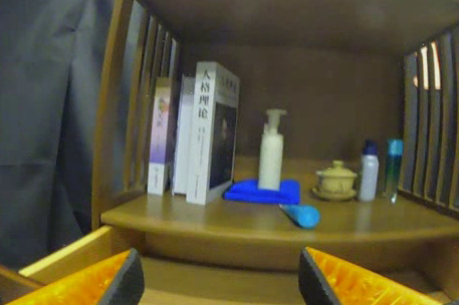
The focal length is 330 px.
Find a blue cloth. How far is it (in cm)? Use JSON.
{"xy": [244, 191], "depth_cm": 57.8}
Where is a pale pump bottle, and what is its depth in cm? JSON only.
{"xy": [271, 140], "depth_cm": 61.8}
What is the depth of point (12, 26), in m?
0.868
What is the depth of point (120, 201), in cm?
46.2
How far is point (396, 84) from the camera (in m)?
0.691
